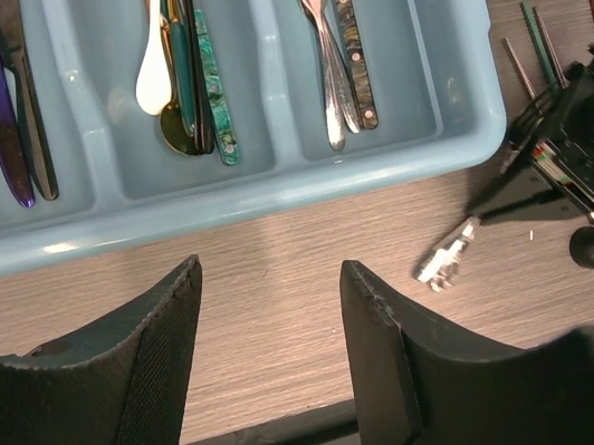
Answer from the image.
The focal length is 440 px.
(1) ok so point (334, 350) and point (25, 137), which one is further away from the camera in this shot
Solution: point (334, 350)
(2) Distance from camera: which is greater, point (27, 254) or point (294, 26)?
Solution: point (294, 26)
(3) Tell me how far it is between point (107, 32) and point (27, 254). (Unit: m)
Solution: 0.176
